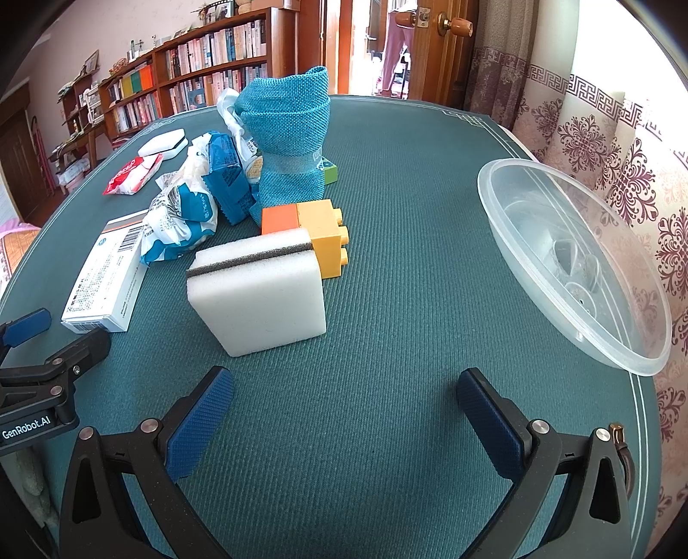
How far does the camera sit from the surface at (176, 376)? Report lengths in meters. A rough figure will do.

It's about 0.11 m away.

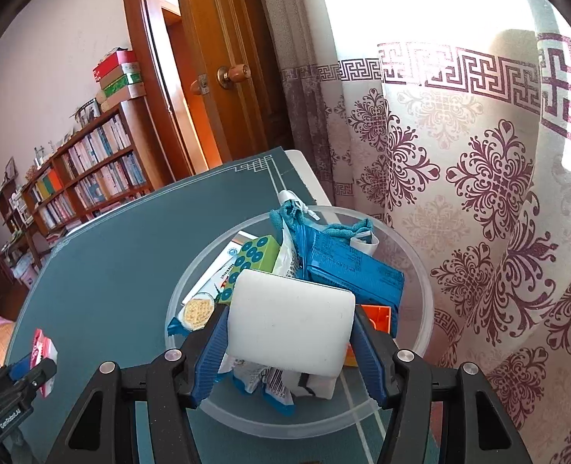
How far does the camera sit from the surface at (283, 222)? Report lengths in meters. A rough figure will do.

It's about 0.21 m away.

